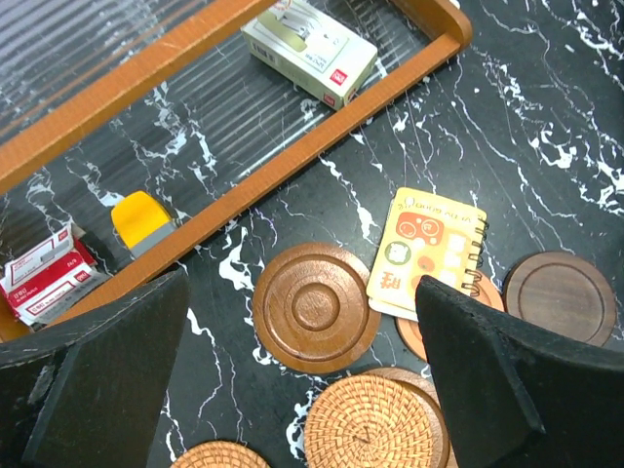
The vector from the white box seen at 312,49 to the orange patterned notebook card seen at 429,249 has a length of 8 in.
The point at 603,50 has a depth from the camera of 14 in.
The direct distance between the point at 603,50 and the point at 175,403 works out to 20 in.
